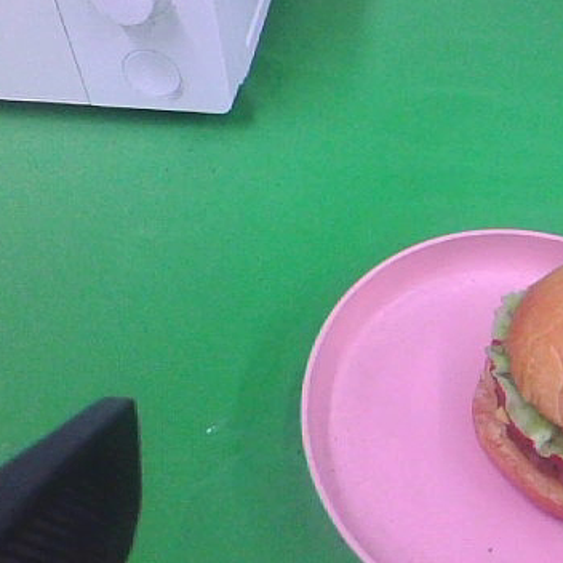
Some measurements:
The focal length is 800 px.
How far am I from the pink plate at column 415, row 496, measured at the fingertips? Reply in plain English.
Approximately 26.3 centimetres.
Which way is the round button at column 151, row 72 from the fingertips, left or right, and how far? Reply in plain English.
It comes to 14.4 centimetres to the left.
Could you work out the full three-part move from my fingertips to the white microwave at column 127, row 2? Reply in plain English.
Head 14.1 centimetres to the left, 4.3 centimetres up and 36.3 centimetres forward.
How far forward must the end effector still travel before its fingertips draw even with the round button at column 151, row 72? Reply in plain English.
40.3 centimetres in the pointing direction.
